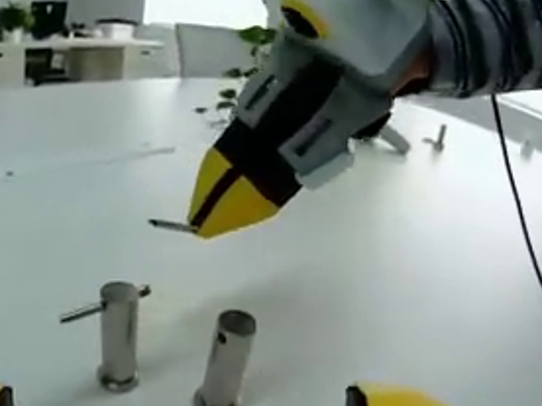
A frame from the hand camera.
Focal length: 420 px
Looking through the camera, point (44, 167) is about 0.464 m away.
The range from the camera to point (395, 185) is 0.656 m.
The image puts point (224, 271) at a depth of 0.341 m.
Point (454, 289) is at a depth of 0.387 m.
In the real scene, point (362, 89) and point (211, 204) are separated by 0.108 m, point to point.
